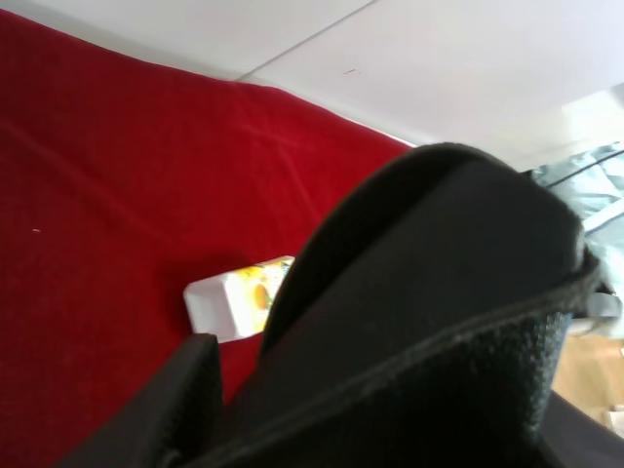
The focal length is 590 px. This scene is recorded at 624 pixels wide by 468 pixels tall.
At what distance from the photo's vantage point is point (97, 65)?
38.4 cm

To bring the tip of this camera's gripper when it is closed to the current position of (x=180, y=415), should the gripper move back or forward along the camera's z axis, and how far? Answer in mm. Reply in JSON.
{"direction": "back", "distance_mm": 35}

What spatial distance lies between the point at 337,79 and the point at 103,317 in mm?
341

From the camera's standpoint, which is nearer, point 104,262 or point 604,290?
point 104,262

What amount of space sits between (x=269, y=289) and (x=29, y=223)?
151mm

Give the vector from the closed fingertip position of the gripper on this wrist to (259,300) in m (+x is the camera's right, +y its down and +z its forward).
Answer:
(-0.040, 0.015, 0.266)

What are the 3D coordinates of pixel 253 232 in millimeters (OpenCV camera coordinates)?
(-48, -2, 466)

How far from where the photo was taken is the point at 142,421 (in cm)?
8.1

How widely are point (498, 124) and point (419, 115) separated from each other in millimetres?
186

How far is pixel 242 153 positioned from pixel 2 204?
209 millimetres

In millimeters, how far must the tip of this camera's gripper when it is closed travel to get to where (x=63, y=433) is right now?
232

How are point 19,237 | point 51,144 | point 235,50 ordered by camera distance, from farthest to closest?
point 235,50 → point 51,144 → point 19,237

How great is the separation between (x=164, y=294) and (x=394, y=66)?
0.339 meters

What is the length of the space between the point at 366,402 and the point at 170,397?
0.100ft

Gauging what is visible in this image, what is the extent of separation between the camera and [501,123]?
855mm

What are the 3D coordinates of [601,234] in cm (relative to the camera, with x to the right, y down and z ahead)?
(86.2, -0.2, 181.0)

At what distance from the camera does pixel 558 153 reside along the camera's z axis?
1.188 m

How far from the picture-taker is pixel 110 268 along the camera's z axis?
0.349m

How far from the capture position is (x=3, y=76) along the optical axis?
327 millimetres

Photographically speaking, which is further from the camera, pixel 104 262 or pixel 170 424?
pixel 104 262

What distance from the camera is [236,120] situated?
48.9 cm

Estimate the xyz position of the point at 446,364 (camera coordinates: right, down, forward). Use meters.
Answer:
(0.015, 0.015, 0.070)

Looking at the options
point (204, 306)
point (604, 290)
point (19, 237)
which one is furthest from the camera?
point (604, 290)

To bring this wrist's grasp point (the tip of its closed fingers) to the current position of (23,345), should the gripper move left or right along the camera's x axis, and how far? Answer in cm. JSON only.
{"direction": "left", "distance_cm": 14.7}

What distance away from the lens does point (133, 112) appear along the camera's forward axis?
1.307 feet

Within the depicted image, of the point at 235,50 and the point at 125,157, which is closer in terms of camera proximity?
the point at 125,157

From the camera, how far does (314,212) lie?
54.5cm
